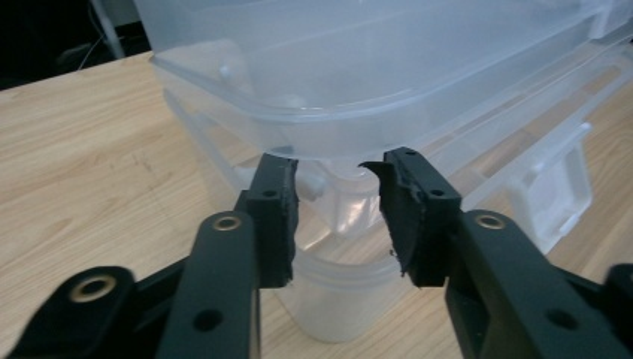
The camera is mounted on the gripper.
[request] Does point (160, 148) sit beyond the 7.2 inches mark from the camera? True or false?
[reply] True
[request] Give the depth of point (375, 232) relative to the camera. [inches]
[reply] About 9.9 inches
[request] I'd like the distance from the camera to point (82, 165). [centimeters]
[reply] About 29.5 centimeters
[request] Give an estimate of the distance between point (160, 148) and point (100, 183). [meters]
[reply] About 0.059 meters
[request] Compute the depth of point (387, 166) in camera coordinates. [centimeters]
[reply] About 10.5 centimeters
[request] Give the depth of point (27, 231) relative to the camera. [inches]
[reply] About 9.7 inches
